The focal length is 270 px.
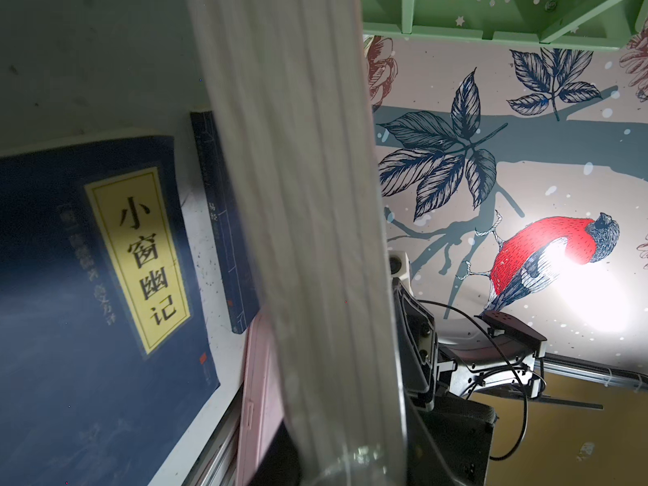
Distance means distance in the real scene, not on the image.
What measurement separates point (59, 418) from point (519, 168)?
2.467 ft

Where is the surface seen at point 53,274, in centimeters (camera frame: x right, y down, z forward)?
(-10.0, 1.1, 11.3)

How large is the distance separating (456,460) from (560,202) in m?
0.61

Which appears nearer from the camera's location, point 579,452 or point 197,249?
point 197,249

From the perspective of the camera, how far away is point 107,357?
139 mm

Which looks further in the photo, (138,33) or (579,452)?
(579,452)

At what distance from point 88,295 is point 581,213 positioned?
2.710ft

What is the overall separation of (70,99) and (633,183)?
864 mm

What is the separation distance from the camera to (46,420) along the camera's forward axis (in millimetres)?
120

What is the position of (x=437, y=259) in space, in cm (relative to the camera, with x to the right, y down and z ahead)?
(31.3, 4.2, 72.7)

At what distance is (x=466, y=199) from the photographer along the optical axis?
0.64 metres

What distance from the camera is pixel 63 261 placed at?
0.12m

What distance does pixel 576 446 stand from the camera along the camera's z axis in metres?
0.87

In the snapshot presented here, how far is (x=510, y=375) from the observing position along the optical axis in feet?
1.26

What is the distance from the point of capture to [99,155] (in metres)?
0.12

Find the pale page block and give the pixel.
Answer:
(297,210)

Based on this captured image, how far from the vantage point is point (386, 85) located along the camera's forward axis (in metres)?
0.61

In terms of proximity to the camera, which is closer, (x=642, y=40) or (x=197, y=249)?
(x=197, y=249)
